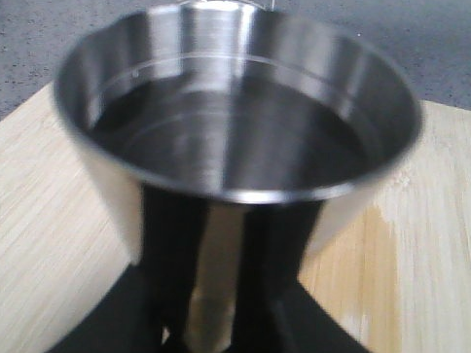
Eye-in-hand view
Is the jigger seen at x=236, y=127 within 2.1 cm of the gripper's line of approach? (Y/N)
N.

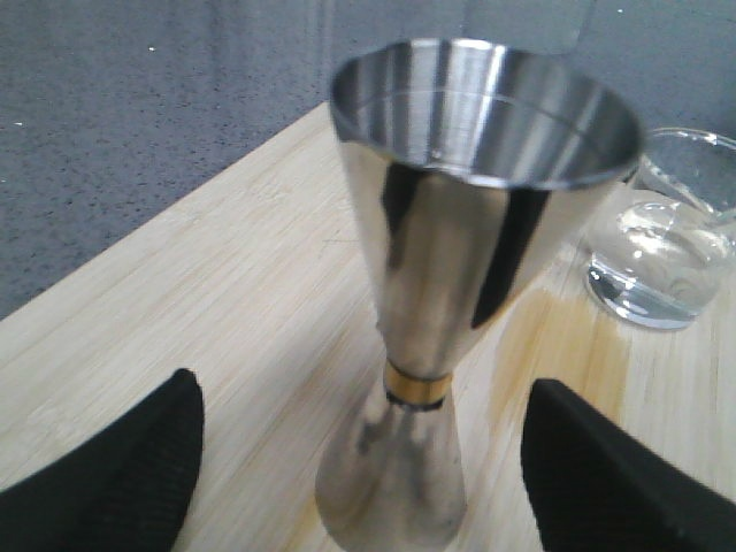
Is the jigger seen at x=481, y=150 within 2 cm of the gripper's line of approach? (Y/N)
N.

